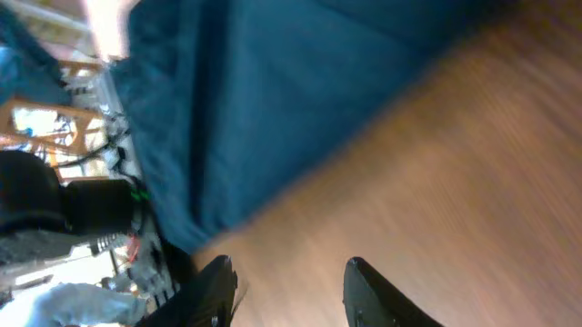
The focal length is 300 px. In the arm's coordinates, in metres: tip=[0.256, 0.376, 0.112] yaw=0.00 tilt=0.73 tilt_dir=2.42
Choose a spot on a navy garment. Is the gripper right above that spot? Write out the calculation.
Navy garment: pixel (255, 78)
Where the gripper would land: (392, 220)
Error right in the image ≈ -0.082 m
Error up in the image ≈ 0.097 m
Image right, in the arm's axes = (cos(yaw), sin(yaw)) = (cos(0.00), sin(0.00)) = (1.000, 0.000)
Image up, in the arm's axes = (-sin(yaw), cos(yaw)) = (0.000, 1.000)
Move = error right × image right + error up × image up = -0.082 × (1.000, 0.000) + 0.097 × (0.000, 1.000) = (-0.082, 0.097) m
Target = tip + move = (0.256, 0.376) + (-0.082, 0.097) = (0.174, 0.473) m
Distance to move = √((-0.082)² + 0.097²) = 0.127 m
Lined up (within 0.02 m)? 0.127 ≥ 0.02, so no
